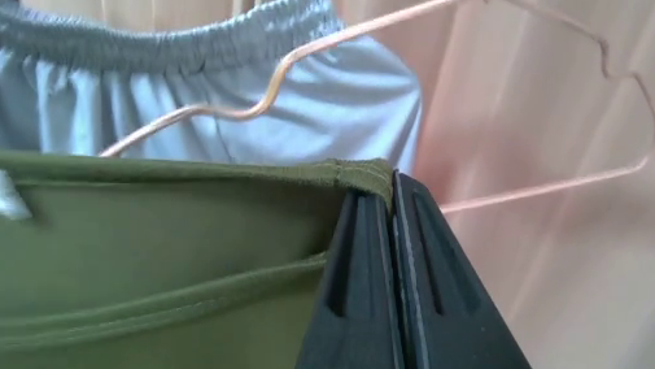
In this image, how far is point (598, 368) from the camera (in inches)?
18.21

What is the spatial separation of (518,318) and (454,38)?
13.47 inches

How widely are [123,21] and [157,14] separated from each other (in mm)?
66

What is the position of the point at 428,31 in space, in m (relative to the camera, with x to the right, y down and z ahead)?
(0.106, -0.158, 0.435)

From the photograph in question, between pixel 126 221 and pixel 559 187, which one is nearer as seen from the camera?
pixel 126 221

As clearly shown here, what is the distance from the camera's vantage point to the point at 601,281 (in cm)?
43.4

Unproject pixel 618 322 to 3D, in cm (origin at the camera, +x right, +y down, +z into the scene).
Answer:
(32.5, 15.4, 43.7)

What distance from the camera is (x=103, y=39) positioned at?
1.061 ft

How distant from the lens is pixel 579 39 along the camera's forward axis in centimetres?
37.6

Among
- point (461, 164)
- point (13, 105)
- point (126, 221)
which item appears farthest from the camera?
point (461, 164)

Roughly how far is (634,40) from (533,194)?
0.557 feet

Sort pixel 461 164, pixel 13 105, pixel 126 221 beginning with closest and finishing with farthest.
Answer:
pixel 126 221 → pixel 13 105 → pixel 461 164

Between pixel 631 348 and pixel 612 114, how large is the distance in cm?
26.6

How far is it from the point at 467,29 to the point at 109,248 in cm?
38.9

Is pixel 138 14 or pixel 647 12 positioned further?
pixel 138 14

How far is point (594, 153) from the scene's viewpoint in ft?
1.311

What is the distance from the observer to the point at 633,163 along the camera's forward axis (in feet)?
1.264

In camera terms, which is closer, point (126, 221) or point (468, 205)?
point (126, 221)

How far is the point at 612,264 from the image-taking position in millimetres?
422

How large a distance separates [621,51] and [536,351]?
0.359 metres

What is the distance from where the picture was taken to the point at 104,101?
1.130ft

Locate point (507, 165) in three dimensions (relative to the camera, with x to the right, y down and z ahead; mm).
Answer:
(197, -20, 445)

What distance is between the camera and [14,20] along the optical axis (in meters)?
0.301
